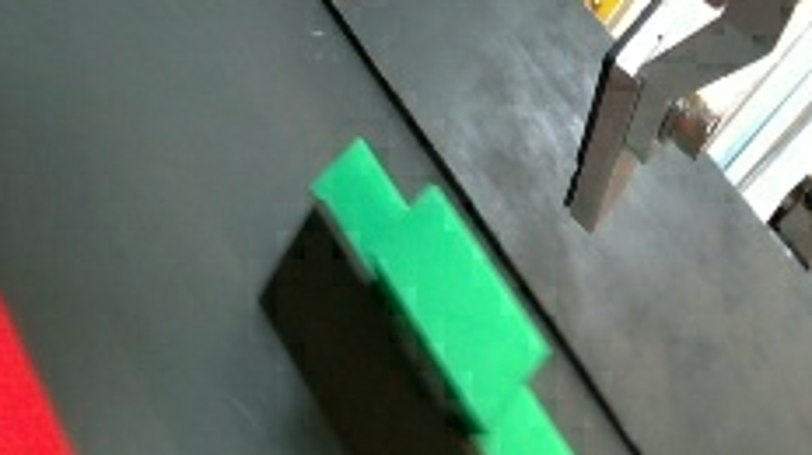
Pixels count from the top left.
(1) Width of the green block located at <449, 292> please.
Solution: 3.2 cm
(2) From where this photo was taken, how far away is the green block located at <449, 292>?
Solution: 19.0 cm
